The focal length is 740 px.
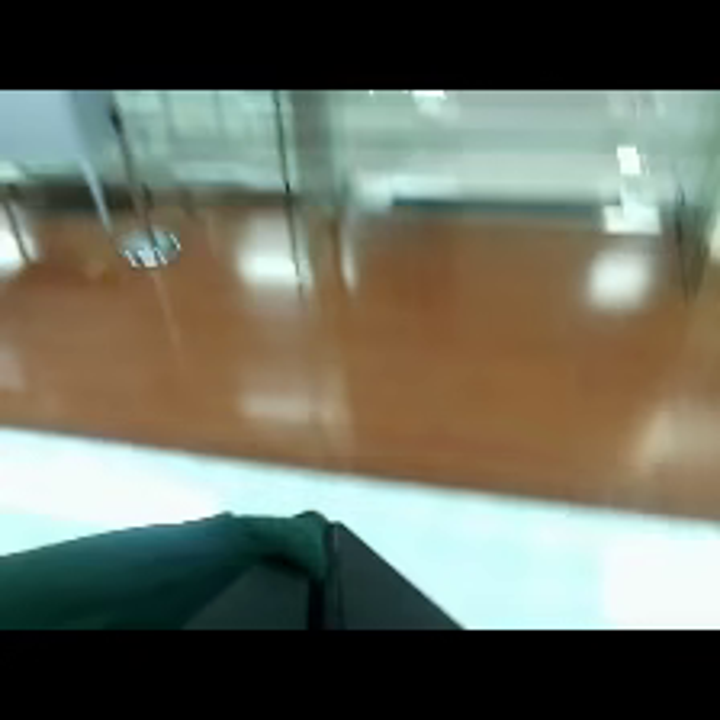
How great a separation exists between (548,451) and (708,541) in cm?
20.9

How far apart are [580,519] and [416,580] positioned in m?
0.207

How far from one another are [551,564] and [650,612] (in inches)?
4.13

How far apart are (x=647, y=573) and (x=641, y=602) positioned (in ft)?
0.127

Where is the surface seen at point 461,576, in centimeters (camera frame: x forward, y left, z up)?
(79.7, -16.1, -19.2)

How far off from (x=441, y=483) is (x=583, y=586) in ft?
0.693

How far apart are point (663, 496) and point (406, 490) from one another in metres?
0.300

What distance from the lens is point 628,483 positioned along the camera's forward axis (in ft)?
2.919

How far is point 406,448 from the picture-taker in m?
0.974

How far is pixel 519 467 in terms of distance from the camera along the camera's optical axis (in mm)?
928

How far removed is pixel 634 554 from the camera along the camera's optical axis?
2.629ft

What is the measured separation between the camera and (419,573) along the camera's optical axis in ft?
2.646

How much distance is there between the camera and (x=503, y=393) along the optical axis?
103.7cm

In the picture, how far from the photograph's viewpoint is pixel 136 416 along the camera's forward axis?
1.079m

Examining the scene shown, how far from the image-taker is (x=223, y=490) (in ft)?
3.058

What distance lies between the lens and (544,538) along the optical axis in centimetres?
82.8

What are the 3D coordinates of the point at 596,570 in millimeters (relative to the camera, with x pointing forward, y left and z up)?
(789, -303, -183)

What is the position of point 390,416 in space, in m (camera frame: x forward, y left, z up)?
(1.024, -0.108, -0.023)
